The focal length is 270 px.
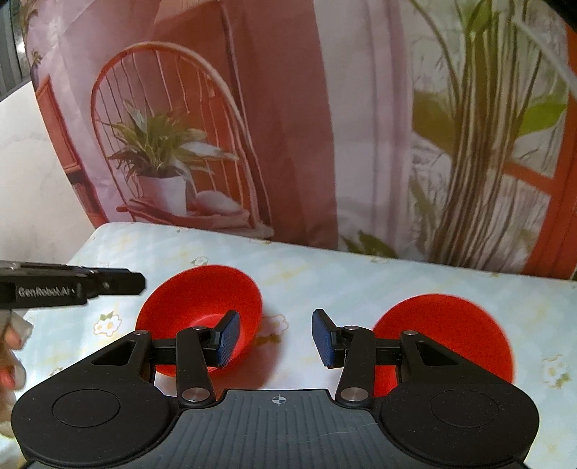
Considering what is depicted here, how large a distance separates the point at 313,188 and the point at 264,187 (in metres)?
0.079

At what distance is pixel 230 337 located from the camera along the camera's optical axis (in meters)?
0.106

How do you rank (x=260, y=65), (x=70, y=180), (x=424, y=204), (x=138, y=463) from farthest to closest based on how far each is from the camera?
(x=70, y=180) → (x=424, y=204) → (x=260, y=65) → (x=138, y=463)

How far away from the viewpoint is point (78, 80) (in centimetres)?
37.4

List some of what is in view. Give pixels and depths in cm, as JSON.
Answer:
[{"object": "tabletop", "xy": [361, 281], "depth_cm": 28.4}, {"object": "printed backdrop", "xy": [296, 126], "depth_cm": 30.8}]

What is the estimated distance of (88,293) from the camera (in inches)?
5.80

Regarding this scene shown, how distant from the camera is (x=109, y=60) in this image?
320mm

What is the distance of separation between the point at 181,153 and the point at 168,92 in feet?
0.355

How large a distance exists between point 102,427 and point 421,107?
324 mm

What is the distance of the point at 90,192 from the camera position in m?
0.648

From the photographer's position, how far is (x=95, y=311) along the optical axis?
1.011 feet

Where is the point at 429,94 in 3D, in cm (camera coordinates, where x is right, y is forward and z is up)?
(15.6, 20.9, 16.2)

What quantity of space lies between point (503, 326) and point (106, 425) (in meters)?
0.313

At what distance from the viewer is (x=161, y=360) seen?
8.4 cm

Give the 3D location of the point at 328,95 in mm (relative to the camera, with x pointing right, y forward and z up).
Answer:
(57, 262, 175)

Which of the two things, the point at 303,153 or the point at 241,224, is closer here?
the point at 303,153

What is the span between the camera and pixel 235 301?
0.251 m

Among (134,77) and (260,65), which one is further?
(134,77)
